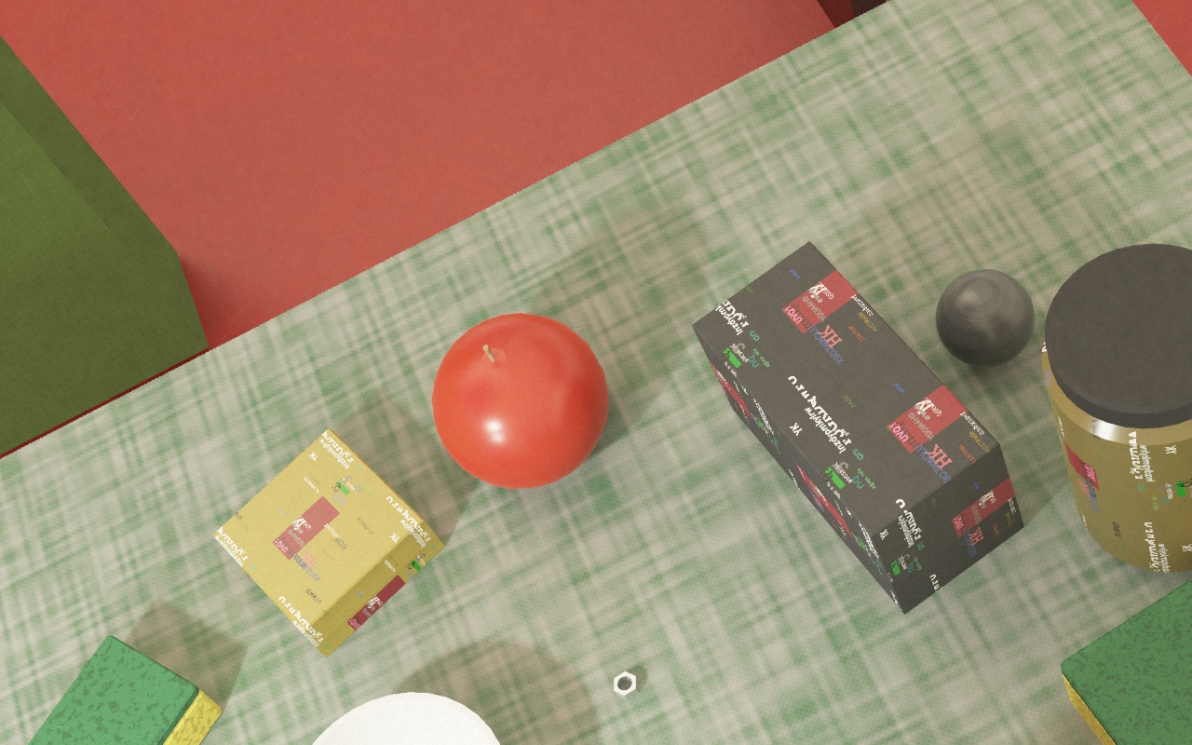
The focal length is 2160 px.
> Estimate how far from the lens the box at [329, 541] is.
Depth: 97.5 cm.
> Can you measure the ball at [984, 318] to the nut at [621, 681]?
Just about 22.0 cm.
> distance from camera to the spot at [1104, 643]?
83.4 cm or so.
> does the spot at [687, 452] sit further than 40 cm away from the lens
yep
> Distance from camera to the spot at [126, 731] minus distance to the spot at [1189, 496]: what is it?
Estimated 13.5 cm.
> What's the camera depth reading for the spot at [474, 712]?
About 89.6 cm from the camera.
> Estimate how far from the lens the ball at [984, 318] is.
92.0 cm.
